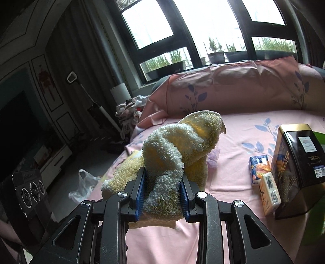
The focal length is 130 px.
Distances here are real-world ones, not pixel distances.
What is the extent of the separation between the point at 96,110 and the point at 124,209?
1328 mm

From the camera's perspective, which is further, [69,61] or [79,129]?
[79,129]

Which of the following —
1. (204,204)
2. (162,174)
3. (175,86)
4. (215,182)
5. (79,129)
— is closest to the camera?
(204,204)

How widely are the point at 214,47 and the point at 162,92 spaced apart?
865 millimetres

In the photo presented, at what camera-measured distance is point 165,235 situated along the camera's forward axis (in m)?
0.201

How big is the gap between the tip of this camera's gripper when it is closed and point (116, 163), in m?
0.403

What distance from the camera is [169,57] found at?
1.122 meters

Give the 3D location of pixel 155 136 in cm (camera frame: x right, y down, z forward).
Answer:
(-0.5, -0.2, 10.5)

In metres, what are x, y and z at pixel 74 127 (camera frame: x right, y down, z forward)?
(-1.605, -0.209, 1.925)

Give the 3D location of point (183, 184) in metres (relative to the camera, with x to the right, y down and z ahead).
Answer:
(0.016, 0.034, 0.088)

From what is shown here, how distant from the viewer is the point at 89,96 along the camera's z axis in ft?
3.672

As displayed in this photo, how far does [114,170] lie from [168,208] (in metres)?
0.410

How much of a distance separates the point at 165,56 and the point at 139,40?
1.151 feet

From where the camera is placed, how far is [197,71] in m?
0.570

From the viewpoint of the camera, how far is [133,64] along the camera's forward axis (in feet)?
4.009

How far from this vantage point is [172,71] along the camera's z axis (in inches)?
47.84

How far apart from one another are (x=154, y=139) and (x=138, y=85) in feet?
4.461

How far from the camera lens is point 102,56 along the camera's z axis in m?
1.022

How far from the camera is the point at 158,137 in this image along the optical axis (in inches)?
4.08

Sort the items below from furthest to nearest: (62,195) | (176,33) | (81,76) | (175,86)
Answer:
(81,76) → (62,195) → (176,33) → (175,86)

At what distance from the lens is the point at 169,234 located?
202mm

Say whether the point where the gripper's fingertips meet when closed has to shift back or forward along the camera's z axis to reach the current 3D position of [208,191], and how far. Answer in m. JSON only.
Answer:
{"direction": "forward", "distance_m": 0.129}

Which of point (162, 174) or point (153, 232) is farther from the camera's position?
point (153, 232)

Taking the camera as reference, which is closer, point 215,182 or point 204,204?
point 204,204

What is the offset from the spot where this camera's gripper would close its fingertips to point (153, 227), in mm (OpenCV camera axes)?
(-18, 158, 96)

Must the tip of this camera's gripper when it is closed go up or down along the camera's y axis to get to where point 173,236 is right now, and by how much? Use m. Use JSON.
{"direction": "down", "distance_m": 0.158}

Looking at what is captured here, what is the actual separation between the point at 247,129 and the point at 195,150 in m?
0.370
